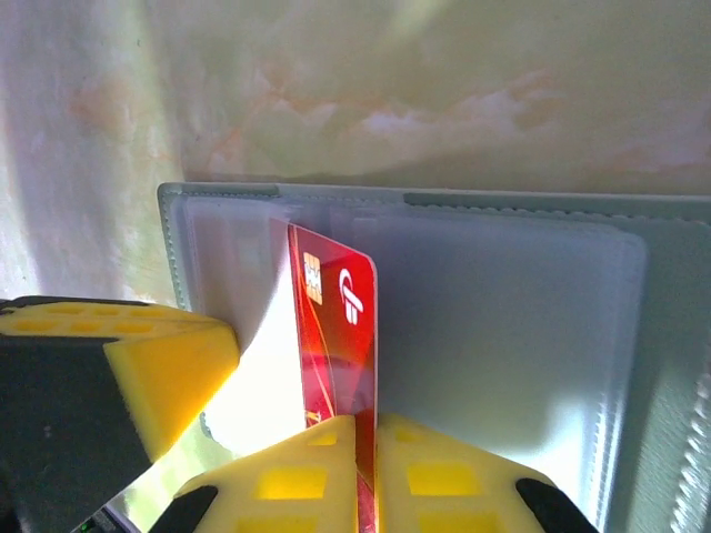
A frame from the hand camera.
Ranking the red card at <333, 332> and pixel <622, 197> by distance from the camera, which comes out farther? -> the red card at <333, 332>
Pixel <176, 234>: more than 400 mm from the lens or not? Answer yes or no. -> no
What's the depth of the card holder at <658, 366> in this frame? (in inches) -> 2.8 in
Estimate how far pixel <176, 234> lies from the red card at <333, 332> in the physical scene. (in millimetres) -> 87 mm
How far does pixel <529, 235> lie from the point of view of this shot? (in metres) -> 0.080 m
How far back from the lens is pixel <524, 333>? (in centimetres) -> 8.5 cm
